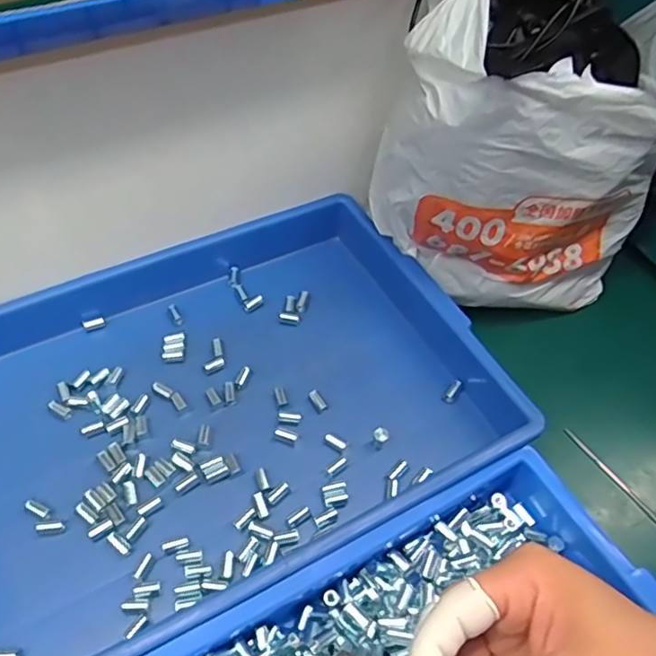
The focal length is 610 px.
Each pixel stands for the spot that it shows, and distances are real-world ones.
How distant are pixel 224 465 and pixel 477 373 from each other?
20.7 cm

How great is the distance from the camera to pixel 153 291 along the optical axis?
54.2cm

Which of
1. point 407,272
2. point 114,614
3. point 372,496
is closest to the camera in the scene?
point 114,614

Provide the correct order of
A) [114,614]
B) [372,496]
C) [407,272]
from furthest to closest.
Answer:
1. [407,272]
2. [372,496]
3. [114,614]

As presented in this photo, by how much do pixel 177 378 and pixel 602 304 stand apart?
15.20 inches

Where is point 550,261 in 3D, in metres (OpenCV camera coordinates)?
(0.183, -0.054, 0.511)

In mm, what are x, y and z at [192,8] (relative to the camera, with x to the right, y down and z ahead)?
(-150, -351, 674)

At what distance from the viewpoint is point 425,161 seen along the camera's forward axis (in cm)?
44.6

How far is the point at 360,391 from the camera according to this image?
0.484 metres

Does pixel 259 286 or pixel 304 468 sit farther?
pixel 259 286

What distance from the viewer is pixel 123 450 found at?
43.9 cm

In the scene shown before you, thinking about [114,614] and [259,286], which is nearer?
[114,614]

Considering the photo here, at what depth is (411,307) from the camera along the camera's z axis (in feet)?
1.722

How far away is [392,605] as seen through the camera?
37.5 centimetres

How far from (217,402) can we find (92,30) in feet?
1.496

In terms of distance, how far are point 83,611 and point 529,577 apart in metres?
0.273

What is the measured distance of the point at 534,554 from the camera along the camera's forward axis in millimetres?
292

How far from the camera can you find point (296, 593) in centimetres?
38.1

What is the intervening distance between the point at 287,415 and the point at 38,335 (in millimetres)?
224

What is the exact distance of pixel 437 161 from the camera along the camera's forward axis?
0.440m

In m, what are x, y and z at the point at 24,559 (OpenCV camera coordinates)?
(-0.200, 0.153, 0.395)

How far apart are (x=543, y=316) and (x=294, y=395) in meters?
0.251

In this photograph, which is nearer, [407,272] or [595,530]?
[595,530]
